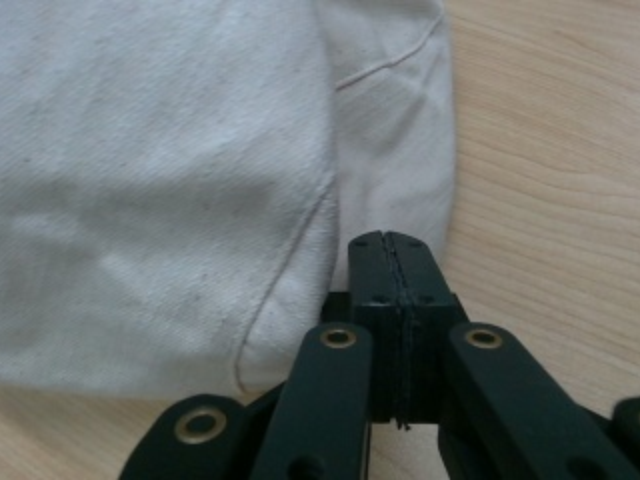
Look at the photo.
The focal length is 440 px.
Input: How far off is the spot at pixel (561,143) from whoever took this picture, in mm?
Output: 186
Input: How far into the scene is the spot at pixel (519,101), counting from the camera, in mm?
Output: 202
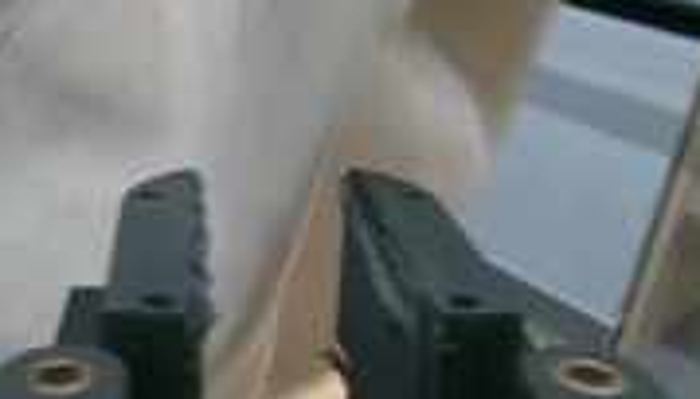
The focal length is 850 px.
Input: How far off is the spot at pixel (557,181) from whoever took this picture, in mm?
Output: 1737
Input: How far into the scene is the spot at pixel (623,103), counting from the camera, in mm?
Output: 1612
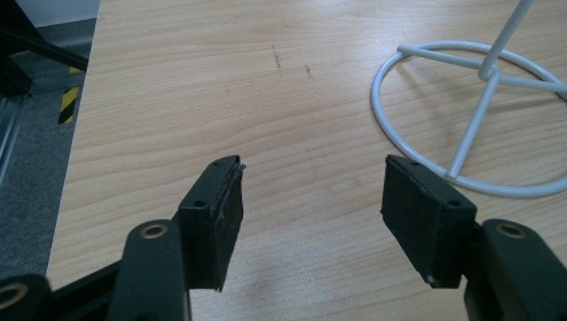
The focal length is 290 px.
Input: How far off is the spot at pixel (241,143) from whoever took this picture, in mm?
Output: 187
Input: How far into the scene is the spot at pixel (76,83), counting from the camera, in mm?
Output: 1287
